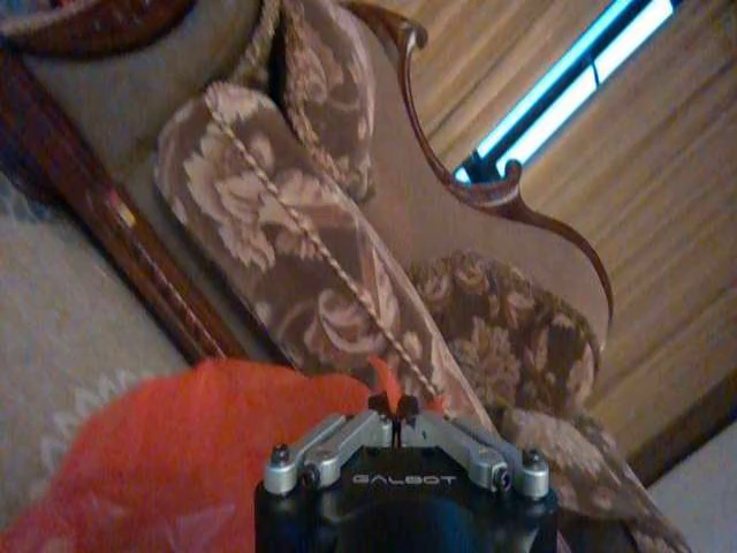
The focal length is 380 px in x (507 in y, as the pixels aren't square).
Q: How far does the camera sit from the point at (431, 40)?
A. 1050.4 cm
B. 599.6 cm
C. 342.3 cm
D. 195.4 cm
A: D
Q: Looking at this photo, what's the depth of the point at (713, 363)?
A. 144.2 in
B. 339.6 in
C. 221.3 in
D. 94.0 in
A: D
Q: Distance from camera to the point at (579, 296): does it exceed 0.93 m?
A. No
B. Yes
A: B
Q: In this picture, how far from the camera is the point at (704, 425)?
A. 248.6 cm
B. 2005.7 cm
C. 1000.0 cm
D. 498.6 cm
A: A
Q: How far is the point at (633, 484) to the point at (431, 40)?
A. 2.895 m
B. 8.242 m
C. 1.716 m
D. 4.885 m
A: C
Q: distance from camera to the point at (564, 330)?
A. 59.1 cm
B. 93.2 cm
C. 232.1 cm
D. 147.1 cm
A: D
